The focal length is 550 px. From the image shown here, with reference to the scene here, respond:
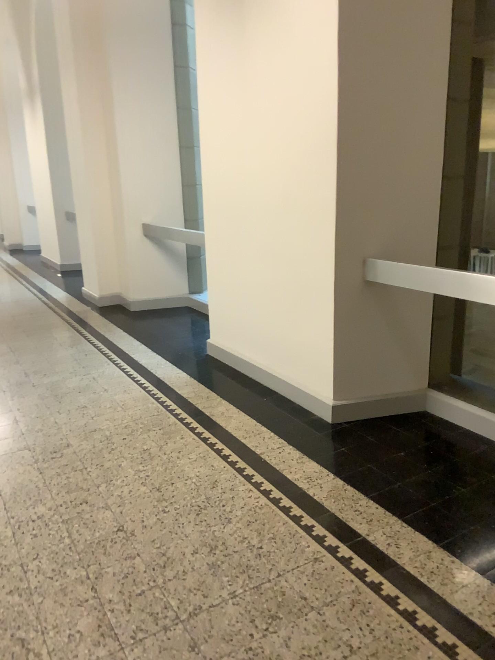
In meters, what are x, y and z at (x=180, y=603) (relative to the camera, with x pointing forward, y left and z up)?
(1.89, 0.23, -0.95)

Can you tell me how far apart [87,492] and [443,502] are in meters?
1.62

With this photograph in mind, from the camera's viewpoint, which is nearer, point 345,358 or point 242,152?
point 345,358

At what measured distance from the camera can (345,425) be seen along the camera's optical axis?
318 centimetres

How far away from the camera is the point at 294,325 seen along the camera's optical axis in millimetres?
3412

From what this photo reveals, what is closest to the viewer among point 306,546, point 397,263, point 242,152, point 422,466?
point 306,546

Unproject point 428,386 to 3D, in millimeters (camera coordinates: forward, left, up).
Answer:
(3359, -1101, -360)

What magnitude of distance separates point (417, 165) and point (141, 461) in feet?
7.08

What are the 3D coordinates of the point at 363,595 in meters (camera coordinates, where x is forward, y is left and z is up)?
(1.89, -0.40, -0.92)

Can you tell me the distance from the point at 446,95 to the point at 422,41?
31cm

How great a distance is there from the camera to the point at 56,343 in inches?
191

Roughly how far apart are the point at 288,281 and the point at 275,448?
3.44 feet

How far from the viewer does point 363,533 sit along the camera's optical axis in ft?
7.26

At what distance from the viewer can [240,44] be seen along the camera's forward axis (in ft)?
11.3

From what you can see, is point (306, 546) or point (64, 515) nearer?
point (306, 546)

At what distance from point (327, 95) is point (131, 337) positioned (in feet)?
9.45

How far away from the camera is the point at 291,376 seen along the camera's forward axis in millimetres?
3512

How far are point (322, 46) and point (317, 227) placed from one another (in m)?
0.91

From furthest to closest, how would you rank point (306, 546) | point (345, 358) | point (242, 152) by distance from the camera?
point (242, 152)
point (345, 358)
point (306, 546)

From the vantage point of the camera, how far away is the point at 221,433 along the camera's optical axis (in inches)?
123

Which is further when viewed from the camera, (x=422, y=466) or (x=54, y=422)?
(x=54, y=422)

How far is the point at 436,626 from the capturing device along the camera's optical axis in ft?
5.75

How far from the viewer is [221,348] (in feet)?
14.1
